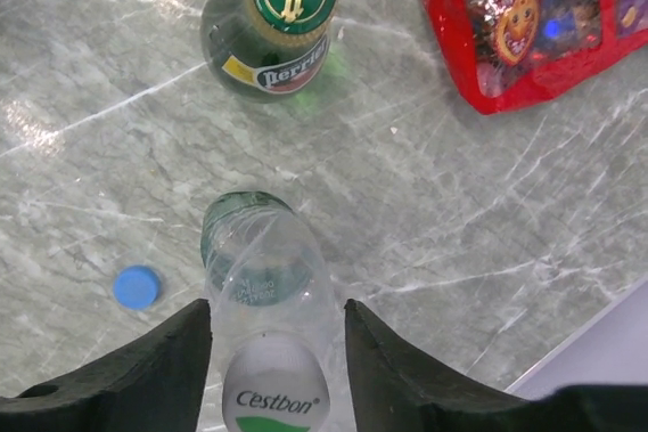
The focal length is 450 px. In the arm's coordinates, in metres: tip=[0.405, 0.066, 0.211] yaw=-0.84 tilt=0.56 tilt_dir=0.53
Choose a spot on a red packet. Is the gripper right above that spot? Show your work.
Red packet: pixel (519, 43)
Where the gripper would land: (276, 310)
Error right in the picture ≈ 0.162 m
Error up in the picture ≈ 0.101 m
Picture right, in the arm's axes = (cos(yaw), sin(yaw)) = (cos(-0.84), sin(-0.84)) = (0.667, -0.745)
Picture up, in the arm's axes = (-sin(yaw), cos(yaw)) = (0.745, 0.667)
Move = error right * picture right + error up * picture up = 0.162 * (0.667, -0.745) + 0.101 * (0.745, 0.667) = (0.183, -0.053) m
Goal = tip + move = (0.405, 0.066) + (0.183, -0.053) = (0.588, 0.013) m
Length of the move = sqrt(0.183^2 + (-0.053)^2) = 0.191 m
Lined up (within 0.02 m)? 0.191 >= 0.02, so no
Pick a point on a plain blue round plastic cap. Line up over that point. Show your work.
Plain blue round plastic cap: pixel (138, 286)
Where the gripper would land: (276, 310)
Error right in the picture ≈ -0.089 m
Error up in the picture ≈ -0.065 m (measured parallel to the ground, though from here the point appears above the landing spot)
Picture right, in the arm's axes = (cos(yaw), sin(yaw)) = (cos(-0.84), sin(-0.84)) = (0.667, -0.745)
Picture up, in the arm's axes = (-sin(yaw), cos(yaw)) = (0.745, 0.667)
Move = error right * picture right + error up * picture up = -0.089 * (0.667, -0.745) + (-0.065) * (0.745, 0.667) = (-0.108, 0.023) m
Goal = tip + move = (0.405, 0.066) + (-0.108, 0.023) = (0.297, 0.089) m
Length of the move = sqrt((-0.108)^2 + 0.023^2) = 0.110 m
Lined up before moving (within 0.02 m)? 0.110 >= 0.02, so no
